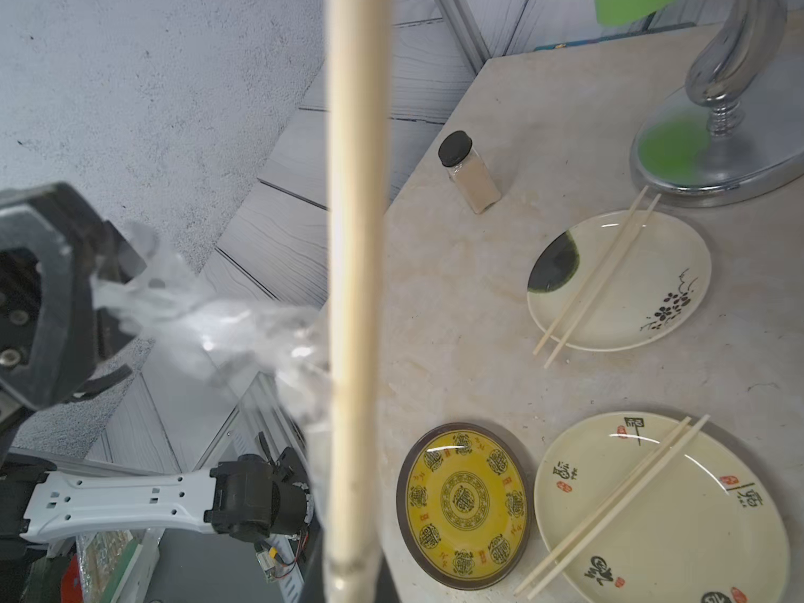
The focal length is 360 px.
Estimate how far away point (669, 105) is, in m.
0.39
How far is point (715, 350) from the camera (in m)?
0.30
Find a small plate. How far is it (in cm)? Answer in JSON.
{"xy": [653, 293], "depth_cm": 34.0}
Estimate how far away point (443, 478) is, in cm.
40.5
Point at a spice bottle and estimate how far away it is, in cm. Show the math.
Location: (461, 161)
Opposite edges: (448, 135), (486, 207)
Size in the image = √((486 − 448)² + (207 − 135)²) = 81 px
Actual size ≈ 10.7 cm
Depth = focal length × actual size ÷ size in the image = 360 × 10.7 ÷ 81 = 47.6 cm
